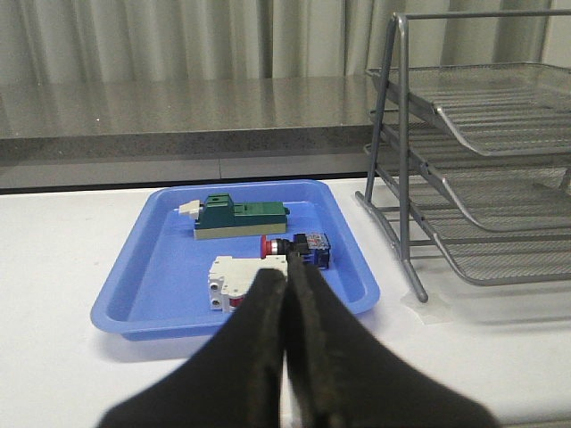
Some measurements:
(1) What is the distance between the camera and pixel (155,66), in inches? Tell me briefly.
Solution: From where the picture was taken, pixel (155,66) is about 45.5 inches away.
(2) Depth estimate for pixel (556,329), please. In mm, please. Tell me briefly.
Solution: Pixel (556,329) appears at a camera distance of 399 millimeters.
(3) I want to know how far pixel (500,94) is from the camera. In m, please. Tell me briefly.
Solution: Pixel (500,94) lies at roughly 0.619 meters from the camera.
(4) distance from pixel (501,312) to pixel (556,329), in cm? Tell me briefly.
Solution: Between pixel (501,312) and pixel (556,329), the distance is 4.5 centimeters.
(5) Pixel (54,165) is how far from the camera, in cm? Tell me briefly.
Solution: Pixel (54,165) is at a depth of 70.3 centimeters.
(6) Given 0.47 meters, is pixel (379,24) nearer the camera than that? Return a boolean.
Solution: false
